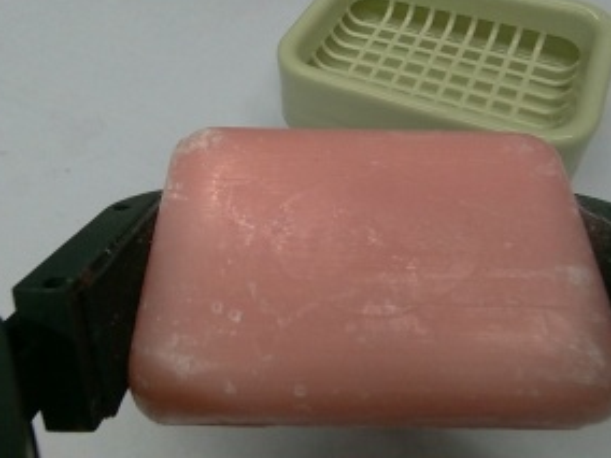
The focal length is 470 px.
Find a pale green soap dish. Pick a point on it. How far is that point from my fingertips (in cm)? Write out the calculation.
Where the fingertips would meet: at (358, 227), depth ≈ 11.2 cm
Pale green soap dish: at (452, 50), depth ≈ 20.8 cm
Ahead = object depth − fingertip depth = 20.8 − 11.2 = 9.6 cm
Right of the fingertips ≈ 5.0 cm
Down from the fingertips ≈ -7.3 cm
Total distance = √(ahead² + right² + down²) = √(9.6² + 5.0² + (-7.3)²) = 13.1 cm
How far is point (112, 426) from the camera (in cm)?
13.7
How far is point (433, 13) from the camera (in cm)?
21.4
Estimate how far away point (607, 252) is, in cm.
8.0
